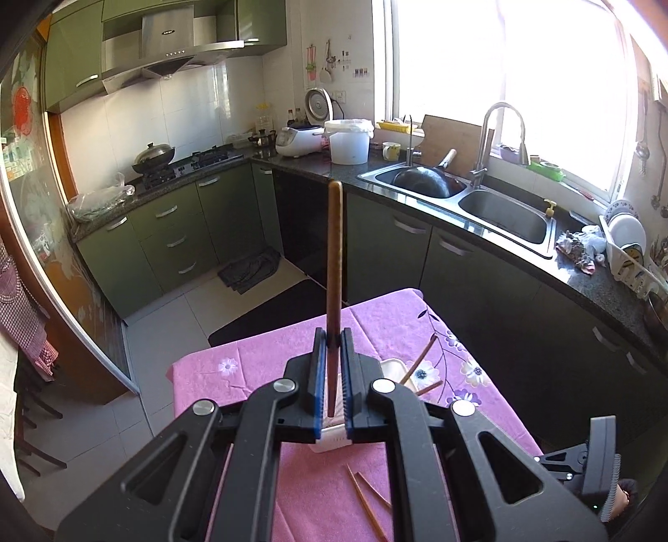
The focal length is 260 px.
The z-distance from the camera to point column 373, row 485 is 11.4 inches.
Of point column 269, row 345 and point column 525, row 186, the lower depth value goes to point column 269, row 345.
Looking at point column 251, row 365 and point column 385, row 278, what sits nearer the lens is point column 251, row 365.
